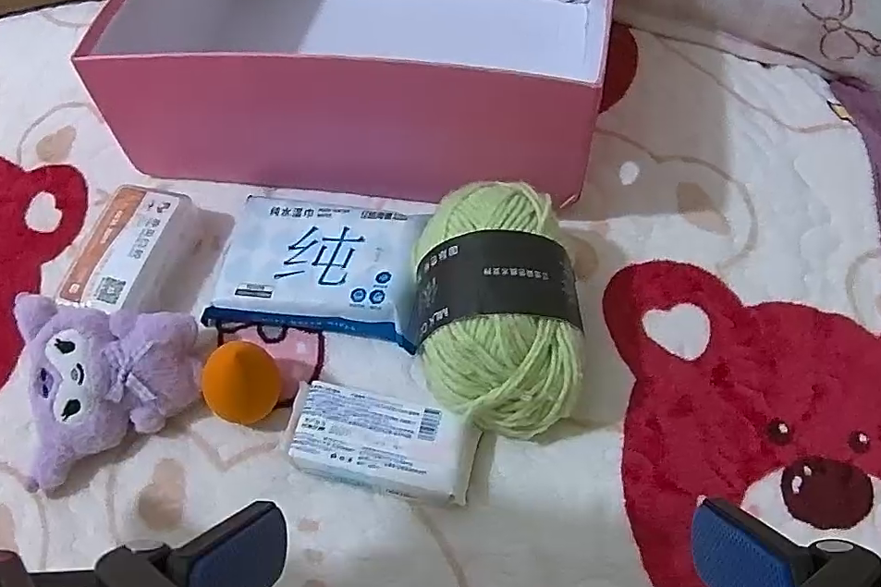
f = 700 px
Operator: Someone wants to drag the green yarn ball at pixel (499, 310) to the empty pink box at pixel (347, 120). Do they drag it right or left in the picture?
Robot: left
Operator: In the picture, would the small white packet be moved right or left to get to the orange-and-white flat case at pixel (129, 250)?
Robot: left
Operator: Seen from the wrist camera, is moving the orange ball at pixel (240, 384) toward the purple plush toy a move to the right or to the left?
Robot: left
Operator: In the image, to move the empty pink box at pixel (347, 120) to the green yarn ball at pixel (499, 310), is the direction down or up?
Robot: down
